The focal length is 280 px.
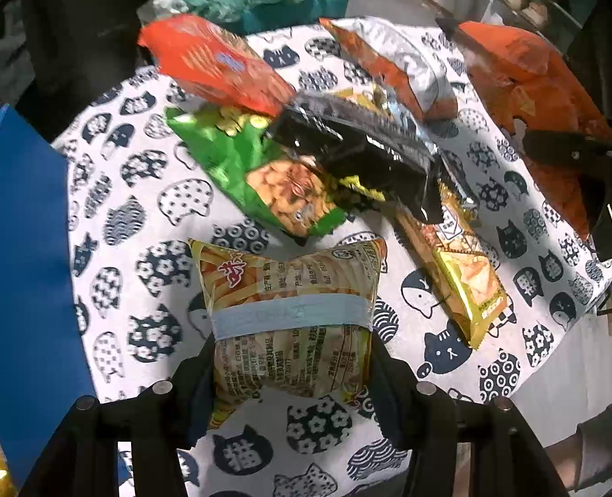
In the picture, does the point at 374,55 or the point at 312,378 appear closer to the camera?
the point at 312,378

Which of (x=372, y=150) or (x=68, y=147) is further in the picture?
(x=68, y=147)

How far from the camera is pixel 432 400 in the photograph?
0.218 feet

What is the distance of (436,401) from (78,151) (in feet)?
1.094

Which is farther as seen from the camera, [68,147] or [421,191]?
[68,147]

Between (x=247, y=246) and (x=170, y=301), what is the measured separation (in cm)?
6.5

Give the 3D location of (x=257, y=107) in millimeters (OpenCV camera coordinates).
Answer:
(-28, -85, 150)

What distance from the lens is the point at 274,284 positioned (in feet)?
0.285

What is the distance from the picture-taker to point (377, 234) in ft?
0.667

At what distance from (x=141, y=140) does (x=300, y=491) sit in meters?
0.297

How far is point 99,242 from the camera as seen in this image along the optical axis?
173 mm

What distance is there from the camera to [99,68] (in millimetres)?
249

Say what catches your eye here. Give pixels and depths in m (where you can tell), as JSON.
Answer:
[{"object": "black glossy packet", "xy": [358, 146], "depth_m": 0.130}, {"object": "gold flat sachet", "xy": [467, 282], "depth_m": 0.157}, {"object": "red-orange packet", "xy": [217, 64], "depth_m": 0.113}, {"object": "green nut packet", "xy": [276, 182], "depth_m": 0.157}, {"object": "blue-edged cardboard box", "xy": [22, 272]}, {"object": "silver-and-orange bag", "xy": [394, 60], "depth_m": 0.208}]

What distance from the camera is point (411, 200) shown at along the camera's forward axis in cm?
13.4

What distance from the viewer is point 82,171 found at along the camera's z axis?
7.70 inches

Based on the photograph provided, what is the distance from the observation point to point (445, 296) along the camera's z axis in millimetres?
175

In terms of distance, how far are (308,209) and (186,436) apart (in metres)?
0.123

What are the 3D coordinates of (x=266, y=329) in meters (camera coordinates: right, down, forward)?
(-0.012, 0.024, 0.080)
